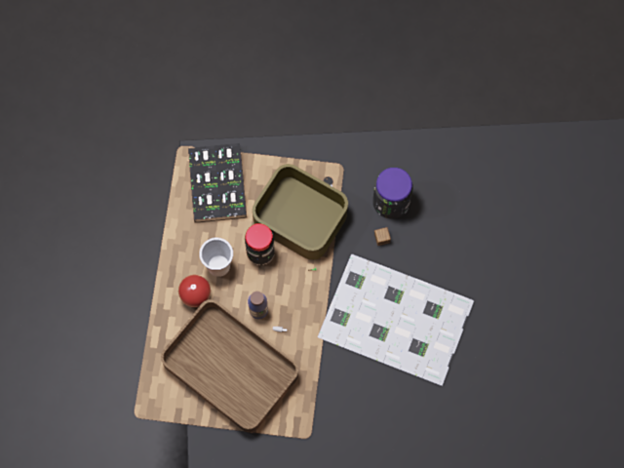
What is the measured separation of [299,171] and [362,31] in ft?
3.592

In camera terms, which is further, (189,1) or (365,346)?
(189,1)

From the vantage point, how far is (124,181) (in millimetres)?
3892

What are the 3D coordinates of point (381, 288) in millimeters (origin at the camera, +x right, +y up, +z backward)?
(159, -123, -3060)

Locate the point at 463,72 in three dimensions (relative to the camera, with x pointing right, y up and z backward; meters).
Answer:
(0.451, 0.480, -4.003)

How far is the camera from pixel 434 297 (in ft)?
10.017

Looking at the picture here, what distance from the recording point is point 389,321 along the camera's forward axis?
3036mm

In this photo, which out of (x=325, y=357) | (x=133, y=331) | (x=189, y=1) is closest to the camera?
(x=325, y=357)

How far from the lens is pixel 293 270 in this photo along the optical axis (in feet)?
10.080

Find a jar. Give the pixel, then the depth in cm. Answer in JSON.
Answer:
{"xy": [259, 244], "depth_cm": 296.7}

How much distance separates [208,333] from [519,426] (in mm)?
721

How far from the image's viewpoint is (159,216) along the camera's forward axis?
3859mm

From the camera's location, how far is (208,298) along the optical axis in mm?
3015

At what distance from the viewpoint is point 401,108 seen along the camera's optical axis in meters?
3.966

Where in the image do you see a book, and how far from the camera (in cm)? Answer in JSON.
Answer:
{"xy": [216, 182], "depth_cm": 311.3}

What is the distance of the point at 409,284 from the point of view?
306.3cm

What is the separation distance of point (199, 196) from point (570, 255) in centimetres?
86.5

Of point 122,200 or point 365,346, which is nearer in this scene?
point 365,346

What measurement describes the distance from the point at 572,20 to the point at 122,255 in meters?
1.520
